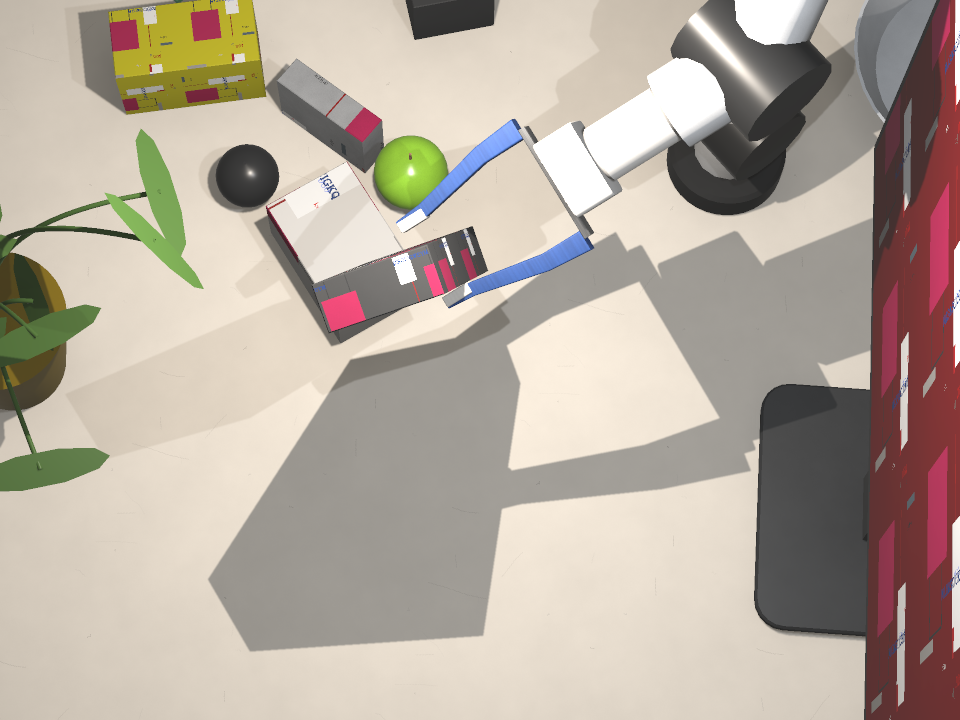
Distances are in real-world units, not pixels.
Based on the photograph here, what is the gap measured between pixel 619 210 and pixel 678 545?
316 millimetres

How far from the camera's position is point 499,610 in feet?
6.396

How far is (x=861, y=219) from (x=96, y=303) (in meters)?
0.694

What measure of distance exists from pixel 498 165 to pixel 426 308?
154 mm

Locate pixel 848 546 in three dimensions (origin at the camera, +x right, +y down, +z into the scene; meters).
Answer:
(0.317, 0.160, 1.961)

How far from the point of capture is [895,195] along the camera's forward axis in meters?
1.859

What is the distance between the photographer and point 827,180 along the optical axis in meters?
2.082

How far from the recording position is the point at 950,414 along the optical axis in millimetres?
1565

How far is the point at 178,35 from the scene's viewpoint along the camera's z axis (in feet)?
6.680

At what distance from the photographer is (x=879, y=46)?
2.122m

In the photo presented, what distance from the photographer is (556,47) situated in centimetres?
212.3

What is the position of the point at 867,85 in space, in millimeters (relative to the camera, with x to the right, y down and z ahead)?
(352, -249, 2073)

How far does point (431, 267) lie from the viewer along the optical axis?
1646mm

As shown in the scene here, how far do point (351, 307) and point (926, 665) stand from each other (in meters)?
0.481

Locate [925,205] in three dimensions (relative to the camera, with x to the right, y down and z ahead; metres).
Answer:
(0.336, -0.116, 1.719)

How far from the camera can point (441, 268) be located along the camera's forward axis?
1664 mm

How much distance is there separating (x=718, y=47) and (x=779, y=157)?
43.0 centimetres

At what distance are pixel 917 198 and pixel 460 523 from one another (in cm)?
49.3

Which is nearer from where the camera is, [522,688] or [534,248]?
[522,688]
